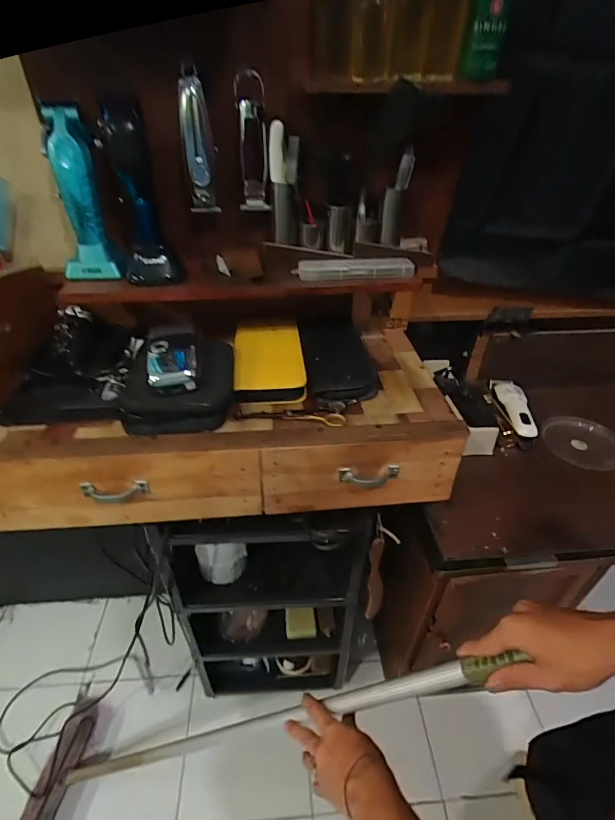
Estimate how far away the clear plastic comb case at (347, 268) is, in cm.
56.1
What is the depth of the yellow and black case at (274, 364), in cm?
58.6
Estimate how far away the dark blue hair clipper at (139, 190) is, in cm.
51.7
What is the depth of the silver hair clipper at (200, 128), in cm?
52.2
